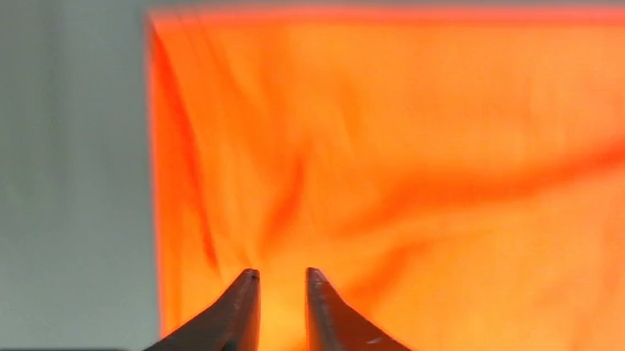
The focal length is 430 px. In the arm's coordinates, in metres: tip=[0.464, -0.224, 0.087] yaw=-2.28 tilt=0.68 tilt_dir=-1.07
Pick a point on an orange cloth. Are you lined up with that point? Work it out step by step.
Orange cloth: pixel (416, 157)
Going straight down, the gripper lands at: (246, 233)
Gap right in the image ≈ 0.088 m
Gap up in the image ≈ 0.034 m
Image right, in the arm's axes = (cos(yaw), sin(yaw)) = (cos(-2.28), sin(-2.28)) = (-0.651, -0.759)
Image up, in the arm's axes = (-sin(yaw), cos(yaw)) = (0.759, -0.651)
Move = gap right × image right + gap up × image up = 0.088 × (-0.651, -0.759) + 0.034 × (0.759, -0.651) = (-0.031, -0.089) m
New position = tip + move = (0.464, -0.224) + (-0.031, -0.089) = (0.433, -0.313) m
Distance to move = √((-0.031)² + (-0.089)²) = 0.094 m
Lined up (within 0.02 m)? 0.094 ≥ 0.02, so no
